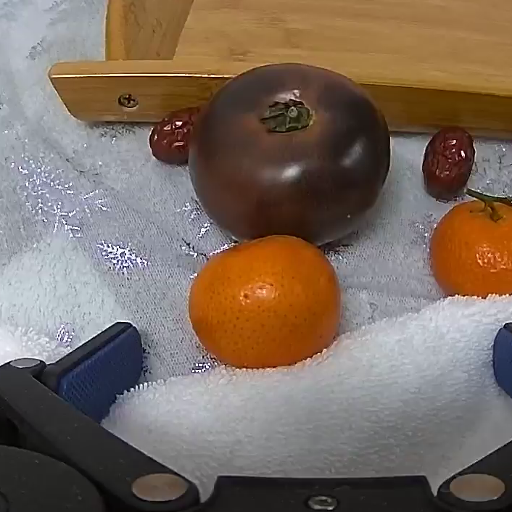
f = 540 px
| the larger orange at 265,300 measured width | 0.04 m |
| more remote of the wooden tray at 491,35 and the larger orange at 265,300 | the wooden tray |
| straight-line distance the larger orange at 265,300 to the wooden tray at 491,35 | 0.22 m |
